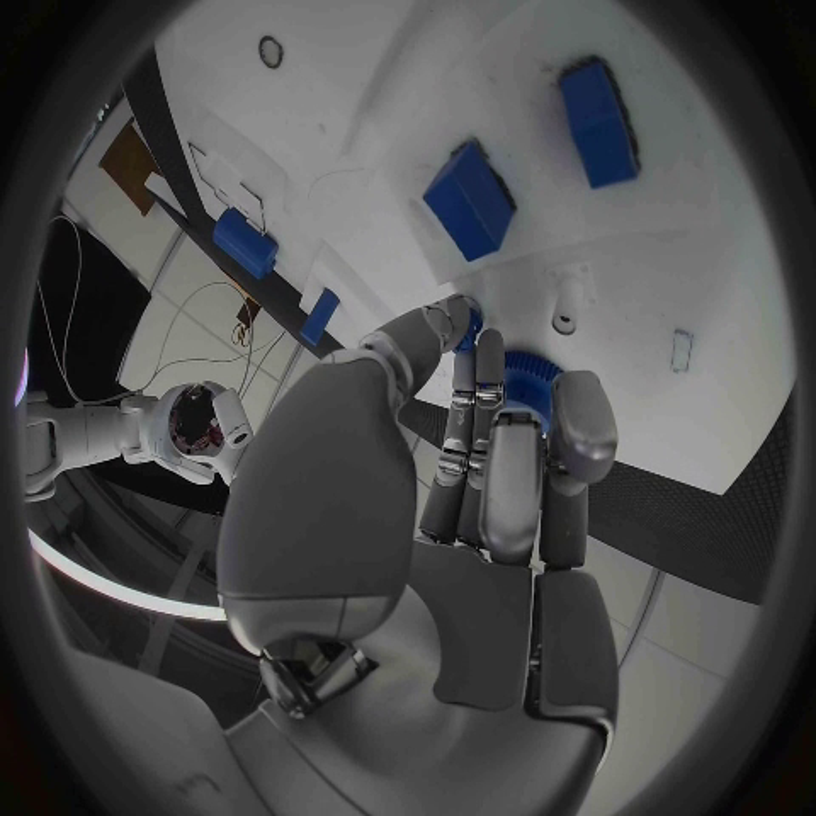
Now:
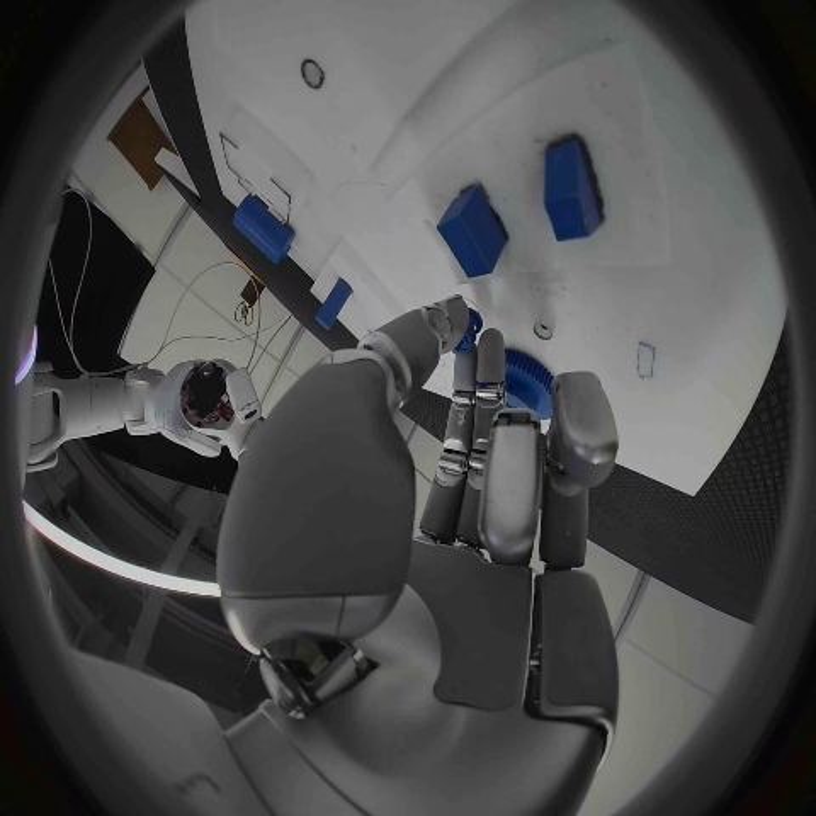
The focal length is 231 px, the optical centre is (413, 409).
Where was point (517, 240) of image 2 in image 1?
[527, 208]
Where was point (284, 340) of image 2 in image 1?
[282, 359]
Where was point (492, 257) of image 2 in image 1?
[498, 231]
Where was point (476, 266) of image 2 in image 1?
[480, 243]
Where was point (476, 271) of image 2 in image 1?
[480, 250]
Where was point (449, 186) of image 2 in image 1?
[437, 151]
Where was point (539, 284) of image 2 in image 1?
[554, 267]
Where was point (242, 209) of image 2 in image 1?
[221, 224]
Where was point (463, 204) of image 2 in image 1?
[456, 163]
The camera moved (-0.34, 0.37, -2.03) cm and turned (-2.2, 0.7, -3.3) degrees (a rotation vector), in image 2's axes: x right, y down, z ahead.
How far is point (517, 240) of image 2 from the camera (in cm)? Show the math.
Match in image 1: (527, 208)
Lens distortion: too large to triangulate
Estimated depth ≈ 7.1 cm
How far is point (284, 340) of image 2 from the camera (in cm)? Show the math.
Match in image 1: (282, 359)
Lens distortion: too large to triangulate
Estimated depth ≈ 153.8 cm
